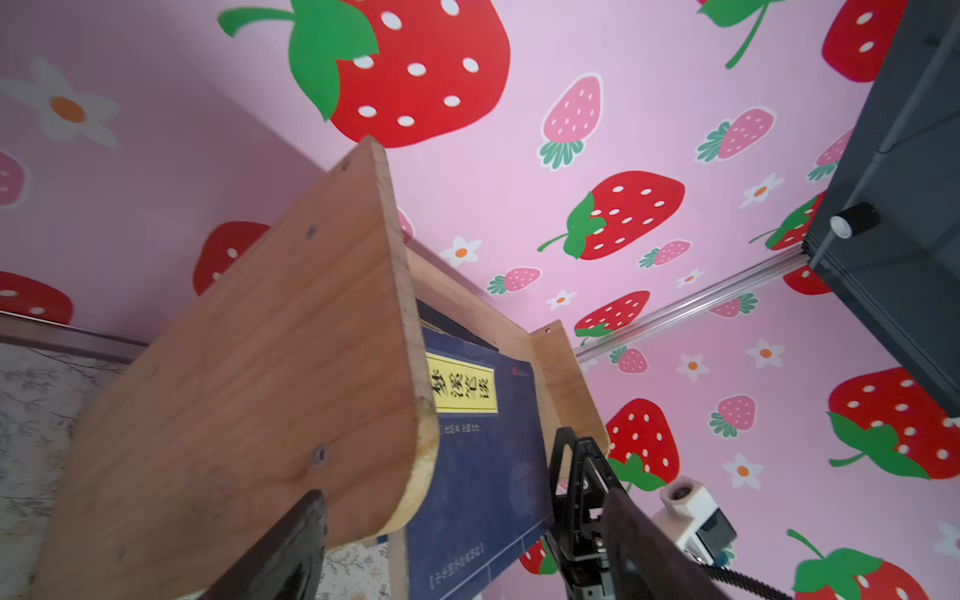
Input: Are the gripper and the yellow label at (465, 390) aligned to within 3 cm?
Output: no
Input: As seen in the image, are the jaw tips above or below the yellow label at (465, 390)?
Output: below
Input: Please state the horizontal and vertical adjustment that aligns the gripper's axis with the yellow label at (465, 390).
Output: right 0.1 cm, down 4.7 cm
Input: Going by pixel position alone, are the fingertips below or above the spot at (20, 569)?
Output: above
